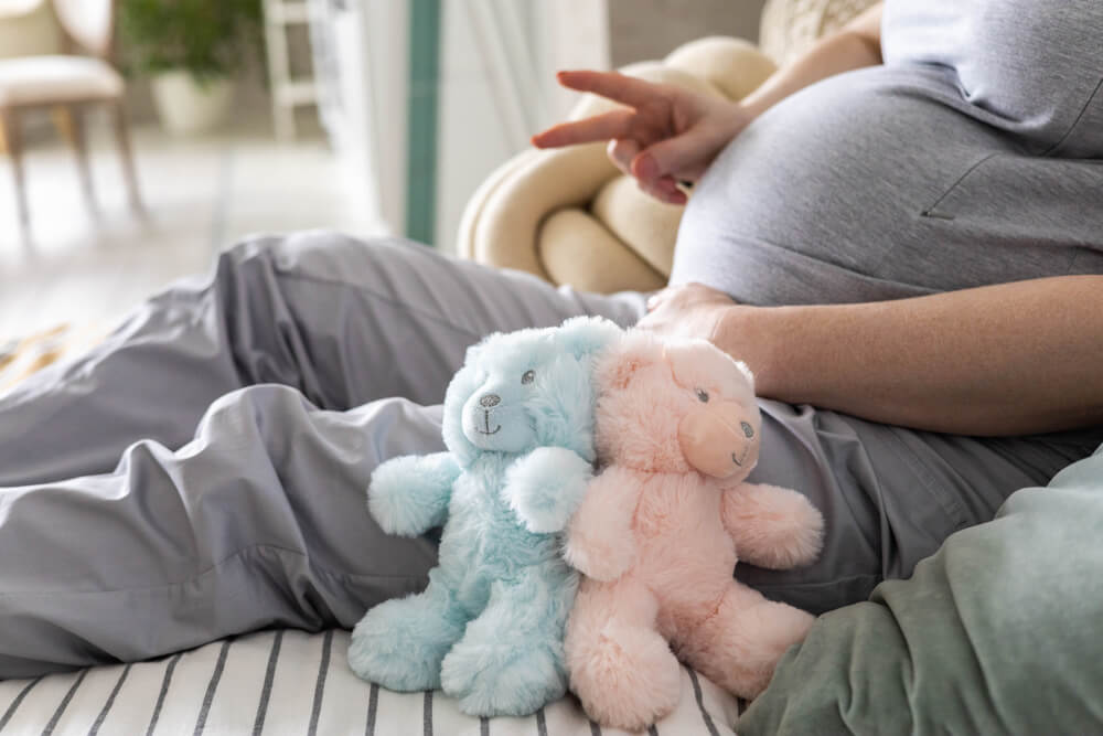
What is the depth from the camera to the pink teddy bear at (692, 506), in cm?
61.2
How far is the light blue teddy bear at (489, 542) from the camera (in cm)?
61.5
